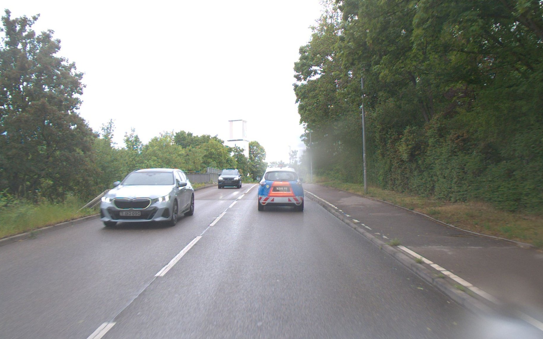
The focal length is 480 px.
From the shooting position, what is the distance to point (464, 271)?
6.66 m

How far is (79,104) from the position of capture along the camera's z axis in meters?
17.4

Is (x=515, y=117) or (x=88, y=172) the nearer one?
(x=515, y=117)

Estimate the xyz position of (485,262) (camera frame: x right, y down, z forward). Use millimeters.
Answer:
(3271, 1360, 7244)

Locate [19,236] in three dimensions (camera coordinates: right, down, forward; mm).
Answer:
(-5491, 1388, 10525)

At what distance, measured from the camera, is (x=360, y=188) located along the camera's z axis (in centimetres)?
2858

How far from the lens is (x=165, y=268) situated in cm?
732

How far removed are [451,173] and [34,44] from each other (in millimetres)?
15832

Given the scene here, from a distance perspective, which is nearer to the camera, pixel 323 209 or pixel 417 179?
pixel 323 209

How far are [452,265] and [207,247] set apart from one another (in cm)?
452

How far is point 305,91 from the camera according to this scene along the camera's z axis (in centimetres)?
3963

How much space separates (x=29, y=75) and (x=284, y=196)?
9.16m

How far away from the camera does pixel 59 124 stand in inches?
611

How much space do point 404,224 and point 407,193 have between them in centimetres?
1011

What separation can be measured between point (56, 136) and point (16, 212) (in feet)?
21.8

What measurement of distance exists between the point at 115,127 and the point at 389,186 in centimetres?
1440

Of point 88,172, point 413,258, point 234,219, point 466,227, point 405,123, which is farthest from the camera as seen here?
point 405,123

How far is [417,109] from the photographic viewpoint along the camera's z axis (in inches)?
947

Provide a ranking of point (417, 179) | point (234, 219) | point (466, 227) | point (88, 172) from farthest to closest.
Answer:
point (417, 179), point (88, 172), point (234, 219), point (466, 227)

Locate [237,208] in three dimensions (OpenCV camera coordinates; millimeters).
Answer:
(-1302, 1431, 18448)

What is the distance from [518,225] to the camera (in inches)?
414

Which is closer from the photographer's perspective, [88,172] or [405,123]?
[88,172]

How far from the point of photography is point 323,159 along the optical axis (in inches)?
2545
